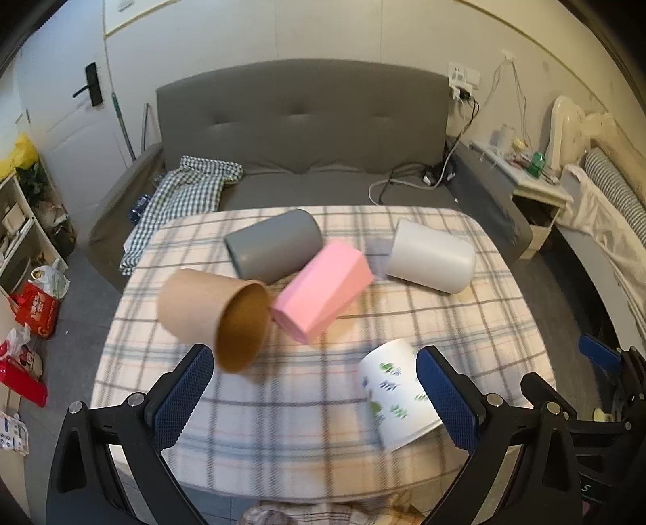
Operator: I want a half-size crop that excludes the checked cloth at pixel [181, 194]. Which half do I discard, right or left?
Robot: left
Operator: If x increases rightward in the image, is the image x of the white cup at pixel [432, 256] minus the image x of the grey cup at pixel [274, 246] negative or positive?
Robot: positive
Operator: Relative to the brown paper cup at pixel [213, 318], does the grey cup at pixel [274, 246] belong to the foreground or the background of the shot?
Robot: the background
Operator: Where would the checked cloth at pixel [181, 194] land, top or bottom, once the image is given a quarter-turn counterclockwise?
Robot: bottom
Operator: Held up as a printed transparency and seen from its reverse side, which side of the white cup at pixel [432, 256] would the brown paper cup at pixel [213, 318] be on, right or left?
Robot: right
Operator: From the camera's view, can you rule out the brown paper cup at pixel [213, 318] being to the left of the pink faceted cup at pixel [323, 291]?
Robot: no
